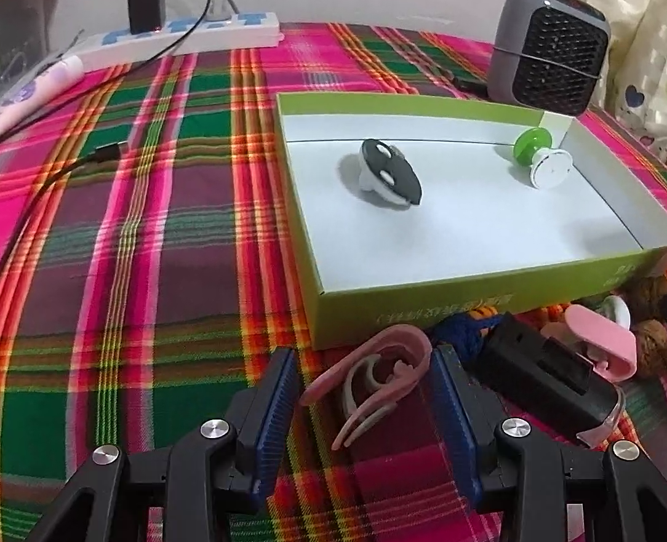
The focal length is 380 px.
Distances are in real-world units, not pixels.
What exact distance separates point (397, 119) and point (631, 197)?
0.180 meters

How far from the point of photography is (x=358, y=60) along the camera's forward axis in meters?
0.351

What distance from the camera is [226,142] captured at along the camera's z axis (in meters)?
0.225

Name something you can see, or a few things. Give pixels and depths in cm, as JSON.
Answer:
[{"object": "pink clip", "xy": [373, 382], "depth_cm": 12.4}, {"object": "black charger", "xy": [145, 3], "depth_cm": 29.4}, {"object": "white power strip", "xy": [225, 35], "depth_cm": 33.3}, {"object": "plaid tablecloth", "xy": [117, 271], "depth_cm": 15.5}, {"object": "green-and-white spool-shaped toy", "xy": [542, 157], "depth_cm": 21.0}, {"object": "open green box", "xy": [487, 283], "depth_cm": 13.4}]

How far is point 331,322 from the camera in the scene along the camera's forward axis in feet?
0.421

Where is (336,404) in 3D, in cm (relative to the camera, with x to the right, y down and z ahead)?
(0.0, 4.8, 12.9)

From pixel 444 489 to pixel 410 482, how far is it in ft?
0.042

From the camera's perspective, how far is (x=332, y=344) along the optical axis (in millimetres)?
140

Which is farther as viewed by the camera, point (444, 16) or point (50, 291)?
point (444, 16)

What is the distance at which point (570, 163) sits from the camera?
21.2 cm

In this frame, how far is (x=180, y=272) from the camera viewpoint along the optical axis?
0.521 feet

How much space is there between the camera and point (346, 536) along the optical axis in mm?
100

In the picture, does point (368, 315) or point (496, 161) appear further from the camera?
point (496, 161)

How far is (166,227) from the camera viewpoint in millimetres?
175

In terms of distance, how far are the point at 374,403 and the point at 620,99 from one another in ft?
2.760

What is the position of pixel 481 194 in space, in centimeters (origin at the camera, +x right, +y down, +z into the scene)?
(8.9, -4.6, 21.5)

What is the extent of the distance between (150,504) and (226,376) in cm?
6.6

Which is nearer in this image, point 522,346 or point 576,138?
point 522,346
